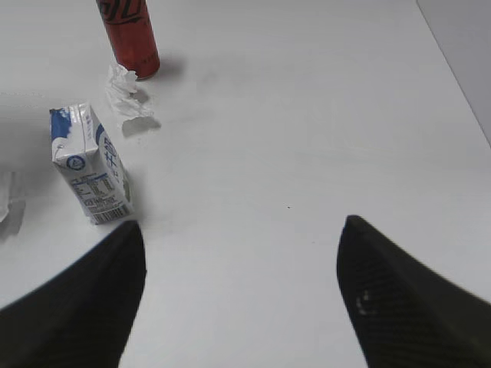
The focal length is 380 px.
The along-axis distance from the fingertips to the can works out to 377 millimetres.
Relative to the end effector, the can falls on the left.
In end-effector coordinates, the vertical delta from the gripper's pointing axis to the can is 53 millimetres up.
